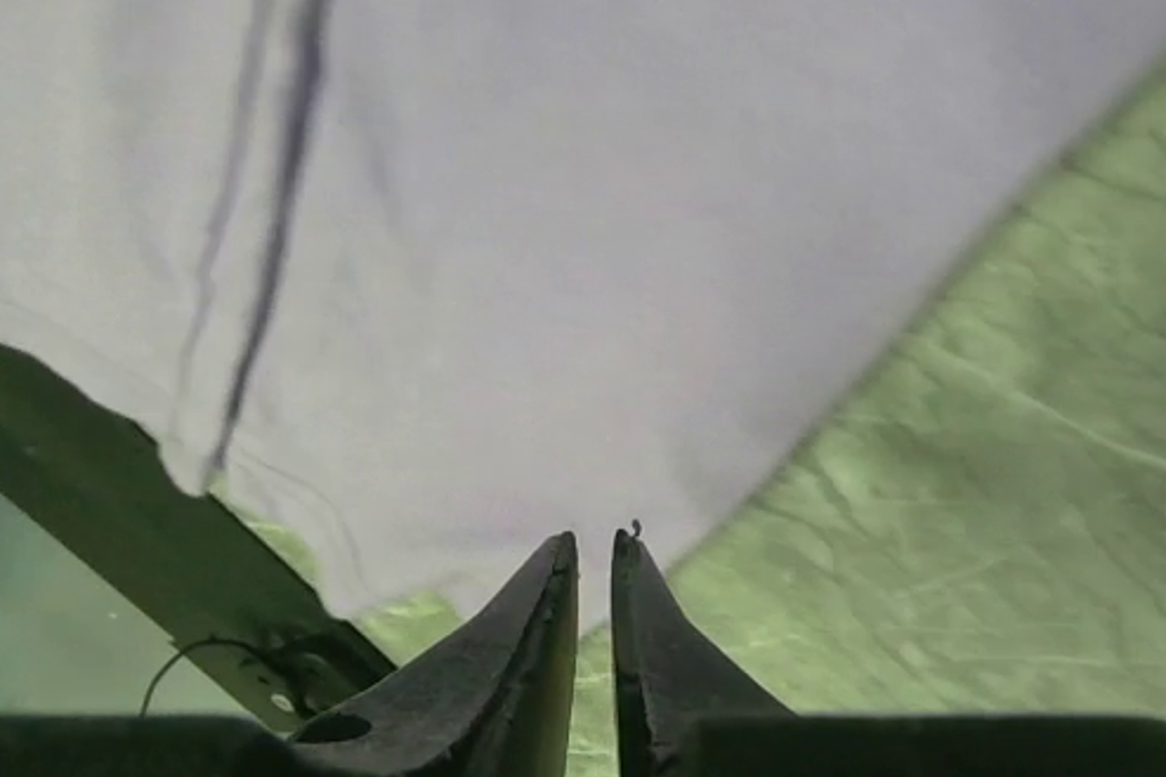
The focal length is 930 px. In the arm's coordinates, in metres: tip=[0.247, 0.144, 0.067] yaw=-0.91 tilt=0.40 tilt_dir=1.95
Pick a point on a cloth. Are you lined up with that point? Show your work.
Cloth: at (477, 216)
Where the gripper would land: (705, 353)
Offset right in the image ≈ -0.049 m
Offset up in the image ≈ 0.020 m
Image right, in the arm's axes = (cos(yaw), sin(yaw)) = (cos(-0.91), sin(-0.91)) = (0.614, -0.790)
Image up, in the arm's axes = (-sin(yaw), cos(yaw)) = (0.790, 0.614)
Move = offset right × image right + offset up × image up = -0.049 × (0.614, -0.790) + 0.020 × (0.790, 0.614) = (-0.014, 0.051) m
Target = tip + move = (0.247, 0.144) + (-0.014, 0.051) = (0.233, 0.195) m
Length of the move = √((-0.014)² + 0.051²) = 0.053 m
Lined up (within 0.02 m)? 0.053 ≥ 0.02, so no
